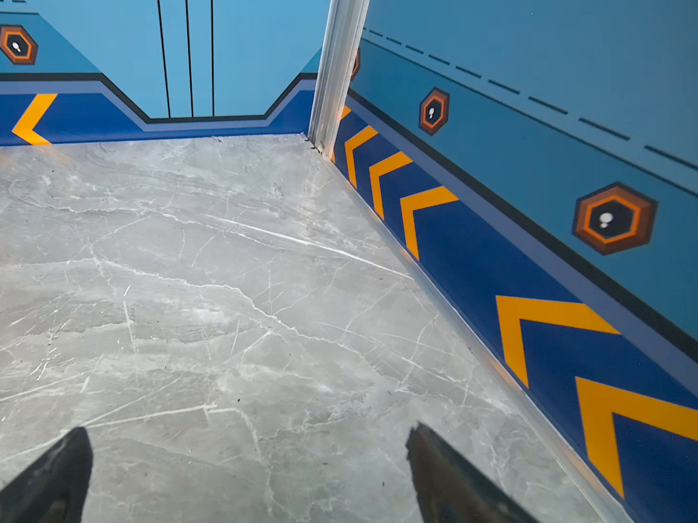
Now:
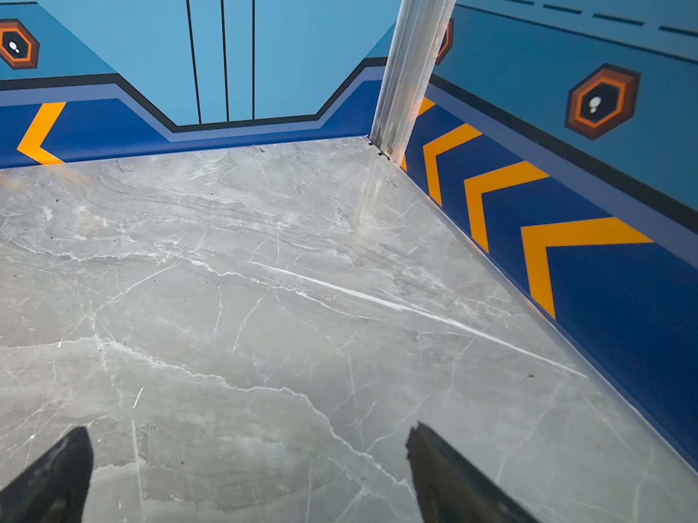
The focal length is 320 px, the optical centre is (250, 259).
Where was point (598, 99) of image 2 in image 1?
[432, 109]
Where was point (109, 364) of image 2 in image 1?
[105, 273]
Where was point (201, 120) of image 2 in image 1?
[170, 114]
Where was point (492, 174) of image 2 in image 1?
[384, 161]
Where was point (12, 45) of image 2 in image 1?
[14, 45]
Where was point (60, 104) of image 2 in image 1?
[52, 95]
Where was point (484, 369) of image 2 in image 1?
[354, 275]
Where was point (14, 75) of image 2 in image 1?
[14, 69]
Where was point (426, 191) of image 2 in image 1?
[345, 175]
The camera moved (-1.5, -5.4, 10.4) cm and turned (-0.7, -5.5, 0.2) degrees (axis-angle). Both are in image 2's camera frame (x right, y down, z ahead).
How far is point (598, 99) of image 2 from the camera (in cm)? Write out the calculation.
In image 1: (432, 109)
Lens distortion: small, but non-square pixels can throw off triangulation
Depth ≈ 23.2 cm
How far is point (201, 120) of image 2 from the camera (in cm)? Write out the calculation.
In image 1: (170, 114)
Lens distortion: small, but non-square pixels can throw off triangulation
Depth ≈ 41.9 cm
